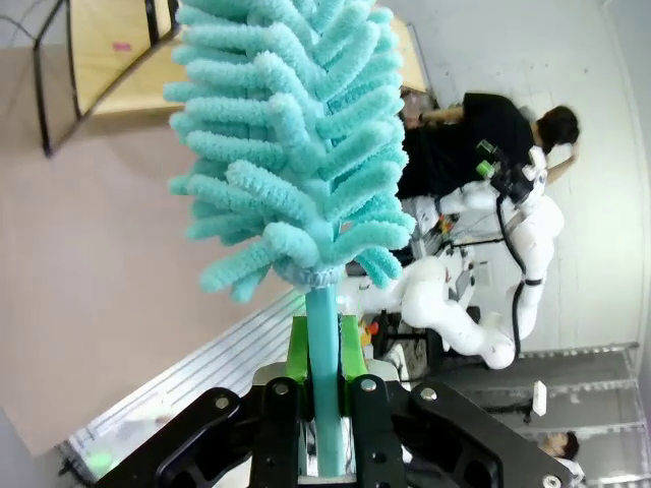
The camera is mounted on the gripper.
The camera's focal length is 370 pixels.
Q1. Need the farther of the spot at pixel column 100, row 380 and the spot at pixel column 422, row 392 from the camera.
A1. spot at pixel column 100, row 380

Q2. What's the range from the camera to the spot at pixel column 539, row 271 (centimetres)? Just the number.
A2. 91.7

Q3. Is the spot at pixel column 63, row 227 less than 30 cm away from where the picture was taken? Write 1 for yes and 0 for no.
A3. 0

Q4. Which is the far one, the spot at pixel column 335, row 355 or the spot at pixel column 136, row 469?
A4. spot at pixel column 335, row 355

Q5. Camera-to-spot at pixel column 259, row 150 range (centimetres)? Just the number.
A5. 9.6

